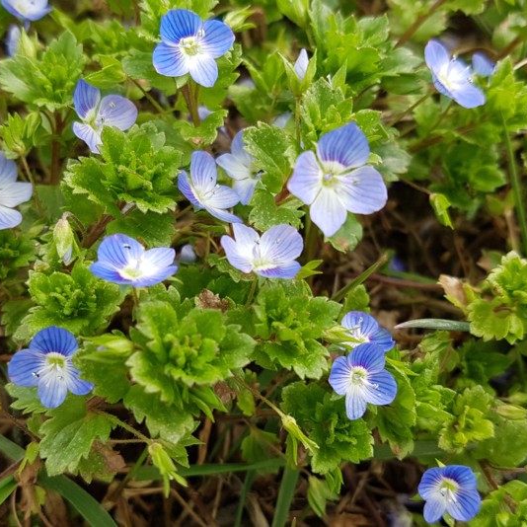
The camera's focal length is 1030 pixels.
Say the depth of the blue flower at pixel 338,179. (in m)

0.111 m

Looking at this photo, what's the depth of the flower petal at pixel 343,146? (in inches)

4.3 in

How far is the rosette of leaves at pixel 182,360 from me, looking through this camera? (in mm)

104 mm

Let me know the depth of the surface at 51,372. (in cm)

11.2 cm

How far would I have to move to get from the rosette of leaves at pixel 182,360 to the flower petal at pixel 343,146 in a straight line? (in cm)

2.8 cm

